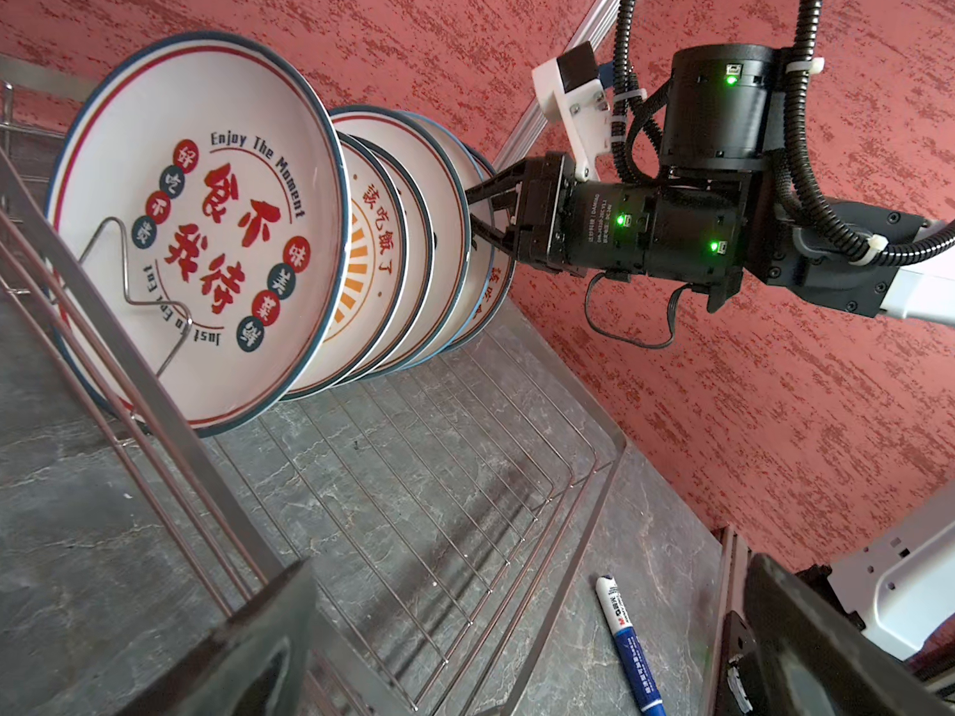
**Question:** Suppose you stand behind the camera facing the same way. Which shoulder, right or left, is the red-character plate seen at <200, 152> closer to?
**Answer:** Left.

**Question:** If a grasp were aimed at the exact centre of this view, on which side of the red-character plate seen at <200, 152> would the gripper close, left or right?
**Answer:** Right.

